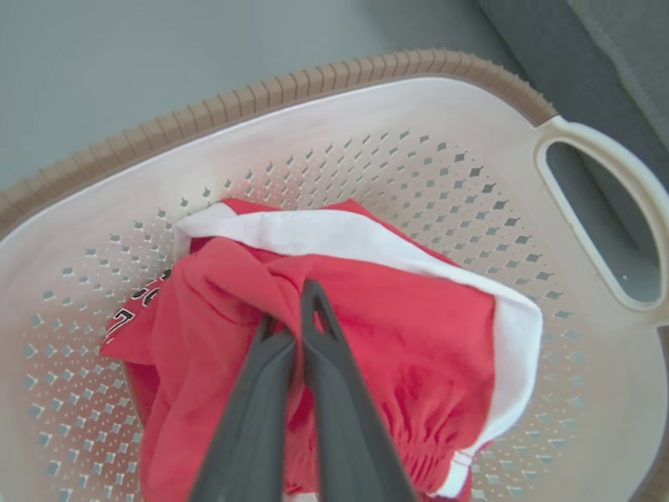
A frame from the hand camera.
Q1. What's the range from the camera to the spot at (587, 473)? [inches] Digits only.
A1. 6.4

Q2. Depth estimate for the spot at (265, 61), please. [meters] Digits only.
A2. 0.373

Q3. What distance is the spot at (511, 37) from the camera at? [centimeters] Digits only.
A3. 33.8

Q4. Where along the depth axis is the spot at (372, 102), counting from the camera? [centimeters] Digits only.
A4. 19.0

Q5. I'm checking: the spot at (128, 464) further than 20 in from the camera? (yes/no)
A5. No

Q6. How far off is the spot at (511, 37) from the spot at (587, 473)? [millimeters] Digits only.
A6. 361

